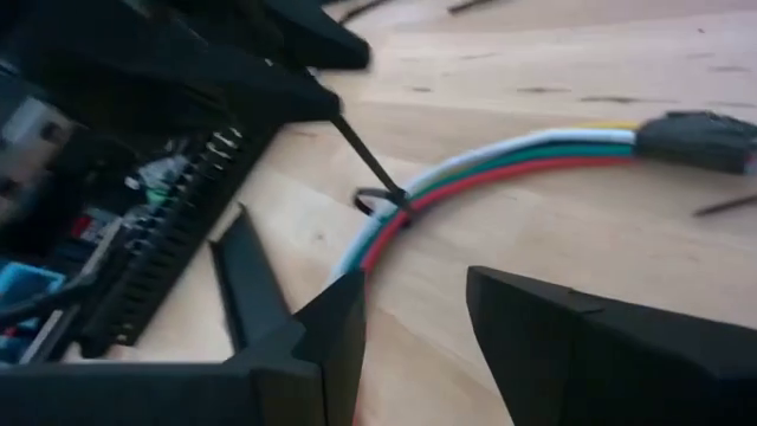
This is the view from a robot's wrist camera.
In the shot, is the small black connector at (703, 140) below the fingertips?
no
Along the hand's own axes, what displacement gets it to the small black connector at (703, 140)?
101 mm right, 34 mm up, 36 mm forward
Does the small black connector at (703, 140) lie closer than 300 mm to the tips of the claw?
yes
